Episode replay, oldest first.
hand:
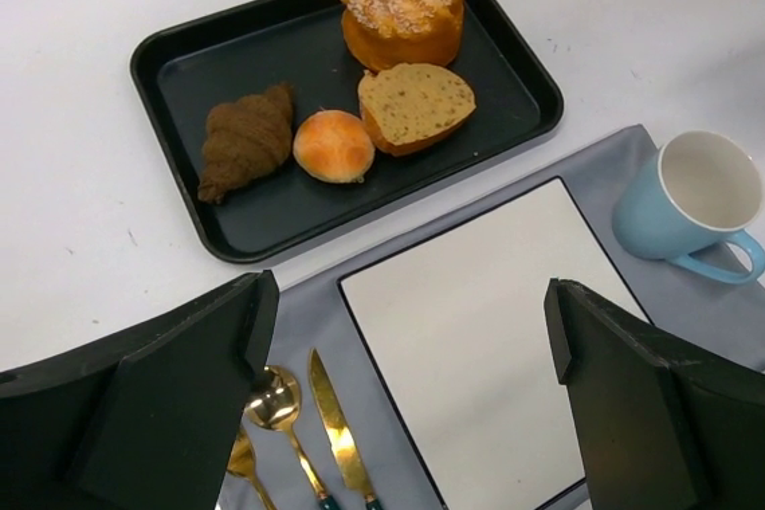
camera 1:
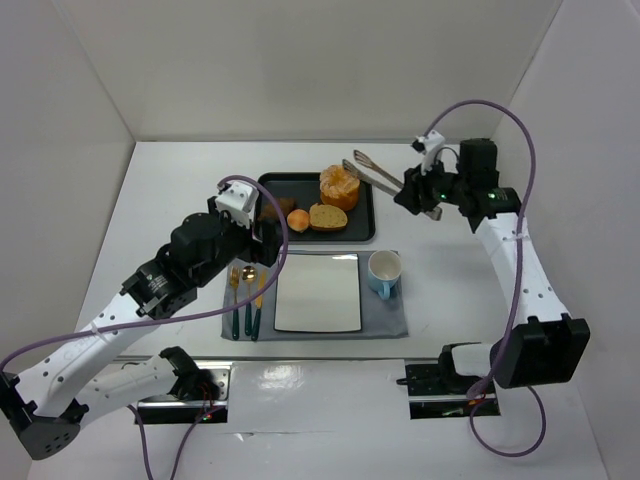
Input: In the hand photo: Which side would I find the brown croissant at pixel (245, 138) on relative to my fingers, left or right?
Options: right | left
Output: left
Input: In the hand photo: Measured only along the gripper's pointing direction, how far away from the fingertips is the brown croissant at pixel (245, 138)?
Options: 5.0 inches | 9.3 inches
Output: 9.3 inches
